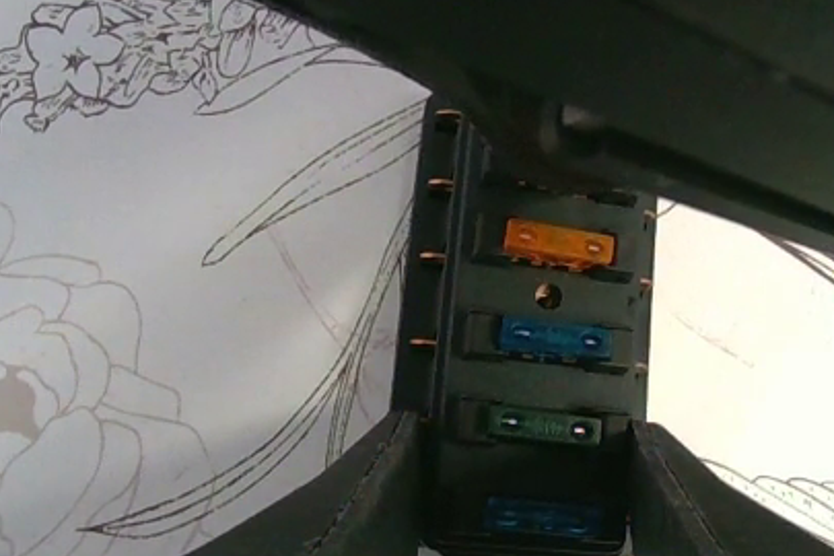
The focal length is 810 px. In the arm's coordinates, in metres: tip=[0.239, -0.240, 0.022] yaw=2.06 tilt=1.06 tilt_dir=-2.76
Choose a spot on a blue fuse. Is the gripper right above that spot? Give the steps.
Blue fuse: pixel (546, 340)
Spot straight below the gripper: (502, 435)
Error right in the image ≈ 0.006 m
Error up in the image ≈ 0.016 m
Image right, in the arm's axes = (cos(yaw), sin(yaw)) = (cos(2.06), sin(2.06)) = (-0.470, 0.883)
Image up, in the arm's axes = (-sin(yaw), cos(yaw)) = (-0.883, -0.470)
Move = error right × image right + error up × image up = 0.006 × (-0.470, 0.883) + 0.016 × (-0.883, -0.470) = (-0.017, -0.002) m
Target = tip + move = (0.239, -0.240) + (-0.017, -0.002) = (0.222, -0.242) m
Length of the move = √((-0.017)² + (-0.002)²) = 0.017 m
Lined up (within 0.02 m)? 0.017 < 0.02, so yes
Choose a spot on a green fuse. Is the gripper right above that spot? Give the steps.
Green fuse: pixel (509, 423)
Spot straight below the gripper: (502, 435)
Error right in the image ≈ 0.000 m
Error up in the image ≈ 0.001 m
Image right, in the arm's axes = (cos(yaw), sin(yaw)) = (cos(2.06), sin(2.06)) = (-0.470, 0.883)
Image up, in the arm's axes = (-sin(yaw), cos(yaw)) = (-0.883, -0.470)
Move = error right × image right + error up × image up = 0.000 × (-0.470, 0.883) + 0.001 × (-0.883, -0.470) = (-0.001, 0.000) m
Target = tip + move = (0.239, -0.240) + (-0.001, 0.000) = (0.238, -0.240) m
Length of the move = √((-0.001)² + 0.000²) = 0.001 m
Lined up (within 0.02 m)? 0.001 < 0.02, so yes
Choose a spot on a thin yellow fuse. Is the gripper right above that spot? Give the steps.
Thin yellow fuse: pixel (532, 241)
Spot straight below the gripper: (502, 435)
Error right in the image ≈ 0.003 m
Error up in the image ≈ 0.033 m
Image right, in the arm's axes = (cos(yaw), sin(yaw)) = (cos(2.06), sin(2.06)) = (-0.470, 0.883)
Image up, in the arm's axes = (-sin(yaw), cos(yaw)) = (-0.883, -0.470)
Move = error right × image right + error up × image up = 0.003 × (-0.470, 0.883) + 0.033 × (-0.883, -0.470) = (-0.031, -0.013) m
Target = tip + move = (0.239, -0.240) + (-0.031, -0.013) = (0.208, -0.253) m
Length of the move = √((-0.031)² + (-0.013)²) = 0.034 m
Lined up (within 0.02 m)? 0.034 ≥ 0.02, so no
